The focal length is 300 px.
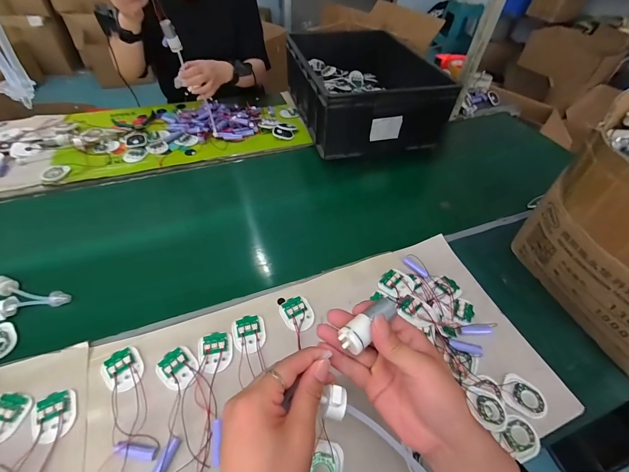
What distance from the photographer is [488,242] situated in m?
0.618

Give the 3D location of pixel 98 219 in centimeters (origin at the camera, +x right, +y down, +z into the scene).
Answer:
(-52.3, -4.0, 73.6)

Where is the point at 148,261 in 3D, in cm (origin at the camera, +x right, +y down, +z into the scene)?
(-44.6, 6.8, 81.6)

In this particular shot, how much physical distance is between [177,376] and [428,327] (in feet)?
1.214

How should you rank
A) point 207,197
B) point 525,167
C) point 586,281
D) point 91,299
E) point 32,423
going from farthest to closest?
1. point 525,167
2. point 207,197
3. point 91,299
4. point 586,281
5. point 32,423

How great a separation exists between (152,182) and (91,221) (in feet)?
0.588

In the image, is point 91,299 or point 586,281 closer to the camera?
point 586,281

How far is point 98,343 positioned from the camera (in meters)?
0.457

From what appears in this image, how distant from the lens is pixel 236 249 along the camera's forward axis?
38.25 inches

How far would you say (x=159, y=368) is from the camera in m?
0.433

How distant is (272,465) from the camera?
0.680ft

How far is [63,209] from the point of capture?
0.690 meters

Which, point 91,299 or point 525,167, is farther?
point 525,167

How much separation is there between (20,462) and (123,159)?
0.626 metres

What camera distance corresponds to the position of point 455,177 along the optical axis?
4.215 ft

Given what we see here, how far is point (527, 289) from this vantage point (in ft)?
1.812

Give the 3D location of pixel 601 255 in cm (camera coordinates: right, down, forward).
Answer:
(37.4, 2.5, 39.6)

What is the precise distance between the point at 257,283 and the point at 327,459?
650mm

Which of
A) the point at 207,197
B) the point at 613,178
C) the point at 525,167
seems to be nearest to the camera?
the point at 613,178

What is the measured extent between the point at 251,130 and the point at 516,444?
34.07 inches

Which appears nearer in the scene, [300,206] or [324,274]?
[324,274]

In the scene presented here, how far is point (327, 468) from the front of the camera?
1.210ft

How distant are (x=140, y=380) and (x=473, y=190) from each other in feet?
4.232
